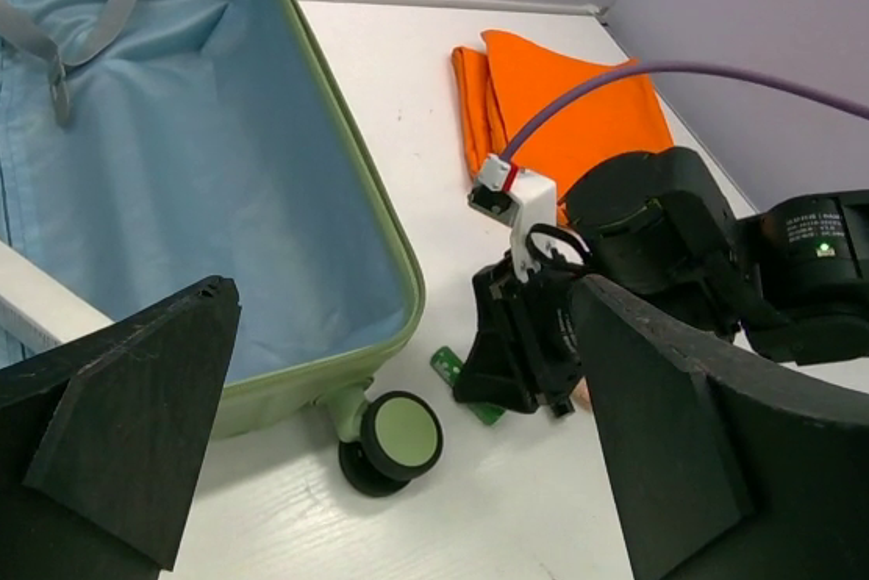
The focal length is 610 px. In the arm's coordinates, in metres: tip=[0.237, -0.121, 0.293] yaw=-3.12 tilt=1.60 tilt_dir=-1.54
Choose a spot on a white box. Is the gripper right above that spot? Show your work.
White box: at (16, 290)
Going straight down, the gripper lands at: (241, 550)
Error right in the image ≈ -0.159 m
Error up in the image ≈ 0.114 m
Image right, in the arm's axes = (cos(yaw), sin(yaw)) = (cos(-3.12), sin(-3.12)) = (-1.000, -0.022)
Image up, in the arm's axes = (-sin(yaw), cos(yaw)) = (0.022, -1.000)
Move = error right · image right + error up · image up = -0.159 · (-1.000, -0.022) + 0.114 · (0.022, -1.000) = (0.162, -0.111) m
New position = tip + move = (0.237, -0.121) + (0.162, -0.111) = (0.399, -0.232) m
Length of the move = √(0.162² + (-0.111)²) = 0.196 m
Lined up (within 0.02 m)? 0.196 ≥ 0.02, so no
